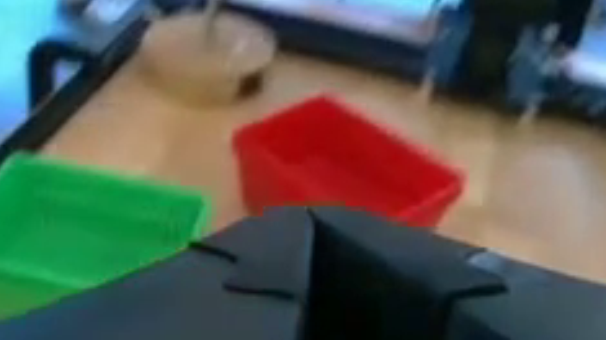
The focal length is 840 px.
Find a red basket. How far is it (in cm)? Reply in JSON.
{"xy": [321, 158], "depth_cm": 71.6}
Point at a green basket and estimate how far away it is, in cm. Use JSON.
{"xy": [63, 225], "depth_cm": 63.2}
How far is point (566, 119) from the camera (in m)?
0.853
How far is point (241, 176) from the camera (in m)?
0.683
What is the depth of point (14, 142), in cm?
71.5
